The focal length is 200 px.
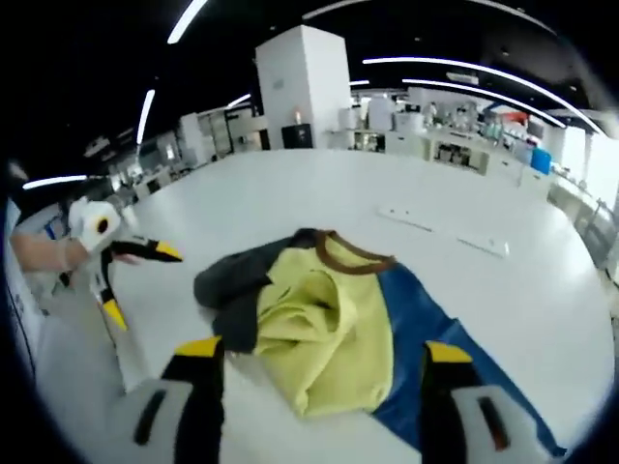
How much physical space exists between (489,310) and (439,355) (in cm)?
21.3

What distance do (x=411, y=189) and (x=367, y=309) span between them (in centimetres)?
42.8

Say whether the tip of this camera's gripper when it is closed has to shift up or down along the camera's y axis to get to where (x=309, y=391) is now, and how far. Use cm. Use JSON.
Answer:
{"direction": "down", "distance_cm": 7.7}

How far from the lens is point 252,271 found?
222mm

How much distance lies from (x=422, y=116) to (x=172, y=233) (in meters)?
2.616

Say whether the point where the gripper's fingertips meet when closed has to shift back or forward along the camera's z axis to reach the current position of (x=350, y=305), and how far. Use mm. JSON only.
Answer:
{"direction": "forward", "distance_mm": 72}

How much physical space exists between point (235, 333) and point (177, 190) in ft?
3.815

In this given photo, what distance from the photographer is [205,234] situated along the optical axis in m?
0.450

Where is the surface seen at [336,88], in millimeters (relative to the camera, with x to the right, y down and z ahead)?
(245, -2402, 2323)

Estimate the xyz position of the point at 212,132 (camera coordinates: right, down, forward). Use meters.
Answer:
(-3.288, -3.575, 4.843)

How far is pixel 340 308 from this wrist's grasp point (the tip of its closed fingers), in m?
0.061

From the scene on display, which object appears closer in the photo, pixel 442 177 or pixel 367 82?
pixel 442 177

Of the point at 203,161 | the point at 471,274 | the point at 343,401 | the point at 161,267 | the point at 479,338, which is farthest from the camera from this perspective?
the point at 203,161

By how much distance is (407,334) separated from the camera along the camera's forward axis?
0.201 meters

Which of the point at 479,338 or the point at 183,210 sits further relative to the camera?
the point at 183,210

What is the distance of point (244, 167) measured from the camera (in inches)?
40.36

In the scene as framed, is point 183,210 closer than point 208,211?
No

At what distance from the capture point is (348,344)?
0.200 m

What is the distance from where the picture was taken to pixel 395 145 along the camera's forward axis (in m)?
1.975

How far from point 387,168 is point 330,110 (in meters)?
2.406

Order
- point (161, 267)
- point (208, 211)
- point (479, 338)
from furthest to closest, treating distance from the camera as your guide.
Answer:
point (208, 211), point (161, 267), point (479, 338)

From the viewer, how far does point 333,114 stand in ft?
8.179

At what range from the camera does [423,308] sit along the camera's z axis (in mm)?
224

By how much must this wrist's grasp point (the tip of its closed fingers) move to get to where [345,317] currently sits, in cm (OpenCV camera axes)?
(1.5, 1.3, 6.6)

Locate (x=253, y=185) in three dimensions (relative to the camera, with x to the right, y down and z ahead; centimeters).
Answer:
(-24.8, -24.2, 71.1)

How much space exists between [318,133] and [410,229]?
2.583 m

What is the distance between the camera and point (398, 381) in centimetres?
15.9
